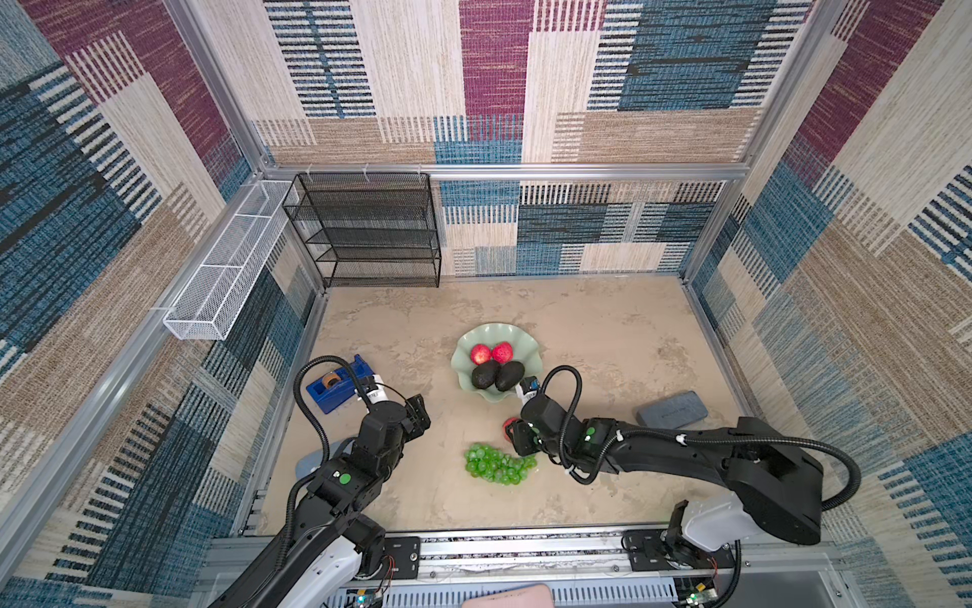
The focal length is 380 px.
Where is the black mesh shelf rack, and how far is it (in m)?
(363, 229), 1.132 m
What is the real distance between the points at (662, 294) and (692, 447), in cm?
77.8
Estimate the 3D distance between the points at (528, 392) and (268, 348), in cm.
68.4
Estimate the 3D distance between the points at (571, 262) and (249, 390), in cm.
96.2
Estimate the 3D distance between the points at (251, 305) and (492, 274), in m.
0.686
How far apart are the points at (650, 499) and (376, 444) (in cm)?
60.0
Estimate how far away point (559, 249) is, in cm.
120.3
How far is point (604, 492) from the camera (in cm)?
82.9
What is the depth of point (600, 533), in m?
0.784
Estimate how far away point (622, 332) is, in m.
1.106
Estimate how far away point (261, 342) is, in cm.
95.4
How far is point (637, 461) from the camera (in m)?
0.565
